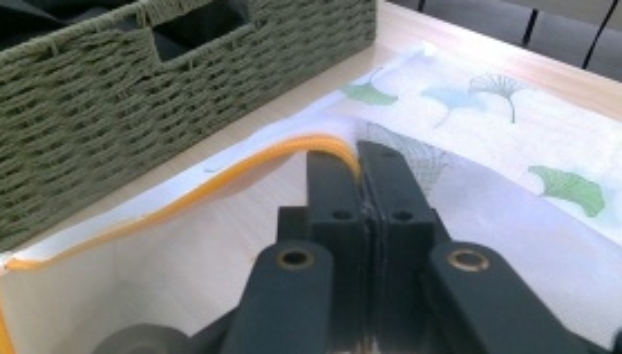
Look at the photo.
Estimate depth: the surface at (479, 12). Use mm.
1716 millimetres
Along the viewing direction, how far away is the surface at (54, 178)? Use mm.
313 millimetres
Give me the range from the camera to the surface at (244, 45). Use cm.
37.1 centimetres
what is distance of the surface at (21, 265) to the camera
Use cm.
29.4 centimetres
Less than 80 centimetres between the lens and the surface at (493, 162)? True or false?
True
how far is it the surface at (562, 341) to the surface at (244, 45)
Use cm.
34.8 centimetres
